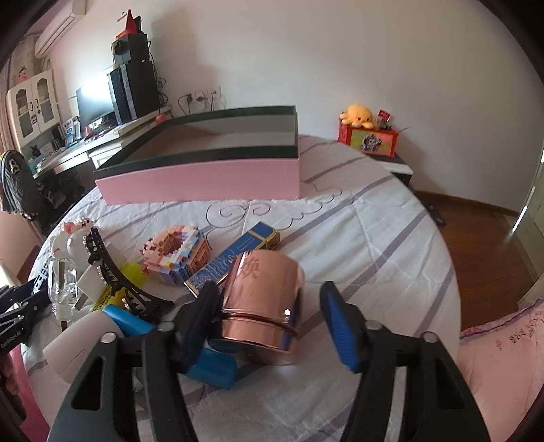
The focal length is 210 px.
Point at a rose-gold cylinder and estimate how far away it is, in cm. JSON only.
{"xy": [259, 318], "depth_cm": 8.8}
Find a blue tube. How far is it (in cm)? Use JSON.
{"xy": [216, 369], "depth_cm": 8.8}
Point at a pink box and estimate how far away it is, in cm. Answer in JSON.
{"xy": [233, 154], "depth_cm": 18.7}
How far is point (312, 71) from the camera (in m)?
0.919
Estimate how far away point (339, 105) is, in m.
1.041
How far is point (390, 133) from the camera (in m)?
0.918
